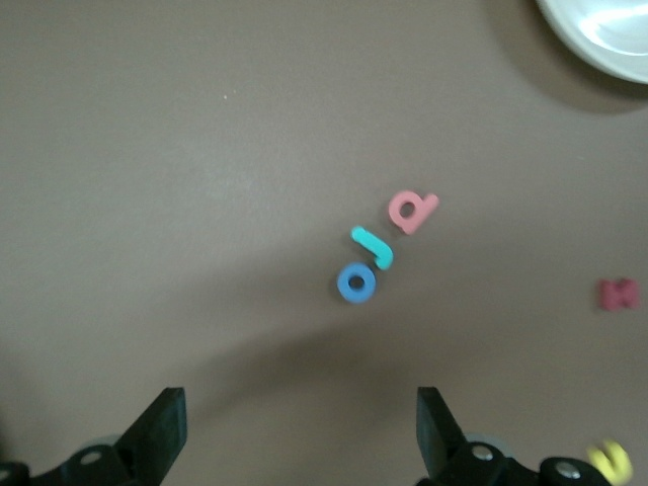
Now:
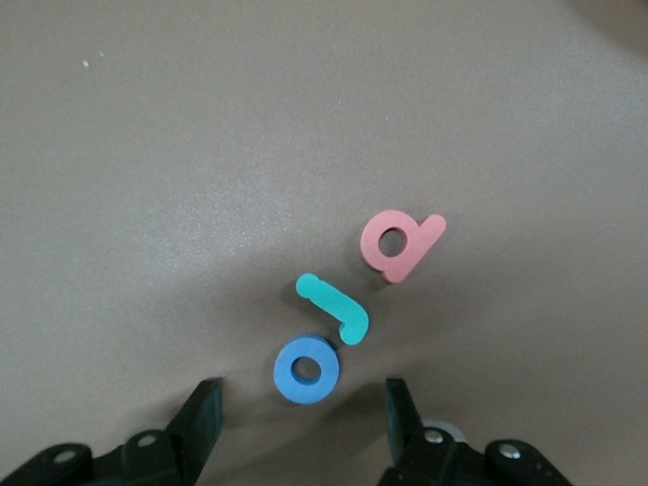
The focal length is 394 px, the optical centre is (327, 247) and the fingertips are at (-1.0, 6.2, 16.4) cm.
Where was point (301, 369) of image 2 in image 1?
[353, 283]
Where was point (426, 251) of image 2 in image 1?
[427, 216]
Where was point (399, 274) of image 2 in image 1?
[411, 229]
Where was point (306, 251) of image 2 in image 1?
[355, 213]
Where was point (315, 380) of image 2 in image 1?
[362, 288]
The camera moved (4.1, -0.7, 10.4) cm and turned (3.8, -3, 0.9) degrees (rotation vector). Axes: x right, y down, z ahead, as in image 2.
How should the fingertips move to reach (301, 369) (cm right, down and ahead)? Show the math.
In image 1: (353, 283)
Lens distortion: small
With the camera's turn undone = (353, 283) rotated by (-3.8, 3, -0.9) degrees = (375, 309)
Disparity in x = 375 - 301 = 74 px
Pixels from centre = 375 - 327 = 48 px
Depth = (focal length · move right - pixels from centre · move ahead) / disparity = (394 · 4.1 - 48 · 10.4) / 74 = (1615.4 - 499.2) / 74 = 1116.2 / 74 = 15.1 cm
Right of the camera = (x - centre x) · depth / focal length = (301 - 327) · 15.1 / 394 = -1.0 cm
Down from the camera = (y - centre y) · depth / focal length = (369 - 247) · 15.1 / 394 = 4.7 cm
Offset = (right, down, depth) - fingertips = (-1.0, 4.7, 15.1) - (-1.0, 6.2, 16.4) = (0.0, -1.5, -1.3) cm
Between the fingers? maybe
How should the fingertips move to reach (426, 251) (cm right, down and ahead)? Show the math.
In image 1: (427, 216)
Lens distortion: small
With the camera's turn undone = (427, 216) rotated by (-3.8, 3, -0.9) degrees = (449, 240)
Disparity in x = 449 - 426 = 23 px
Pixels from centre = 449 - 327 = 122 px
Depth = (focal length · move right - pixels from centre · move ahead) / disparity = (394 · 4.1 - 122 · 10.4) / 23 = (1615.4 - 1268.8) / 23 = 346.6 / 23 = 15.1 cm
Right of the camera = (x - centre x) · depth / focal length = (426 - 327) · 15.1 / 394 = 3.8 cm
Down from the camera = (y - centre y) · depth / focal length = (251 - 247) · 15.1 / 394 = 0.2 cm
Offset = (right, down, depth) - fingertips = (3.8, 0.2, 15.1) - (-1.0, 6.2, 16.4) = (4.8, -6.0, -1.3) cm
Between the fingers? no
